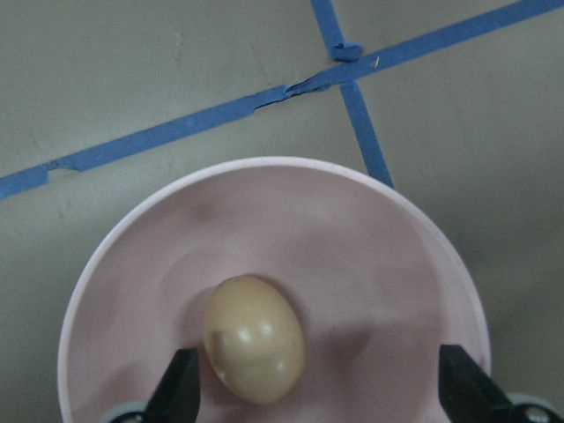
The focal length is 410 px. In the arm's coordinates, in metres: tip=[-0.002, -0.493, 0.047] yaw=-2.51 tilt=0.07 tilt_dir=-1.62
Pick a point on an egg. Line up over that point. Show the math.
Egg: at (253, 334)
Spot straight below the gripper: (305, 324)
Gap right in the image ≈ -0.025 m
Gap up in the image ≈ 0.007 m, after correcting for the viewing angle (in raw pixels, the point is below the landing spot)
Image right, in the arm's axes = (cos(yaw), sin(yaw)) = (cos(-2.51), sin(-2.51)) = (-0.807, -0.590)
Image up, in the arm's axes = (-sin(yaw), cos(yaw)) = (0.590, -0.807)
Move = gap right × image right + gap up × image up = -0.025 × (-0.807, -0.590) + 0.007 × (0.590, -0.807) = (0.024, 0.009) m
New position = tip + move = (-0.002, -0.493) + (0.024, 0.009) = (0.022, -0.484) m
Length of the move = √(0.024² + 0.009²) = 0.026 m
Lined up already (within 0.02 m)? 0.026 ≥ 0.02, so no
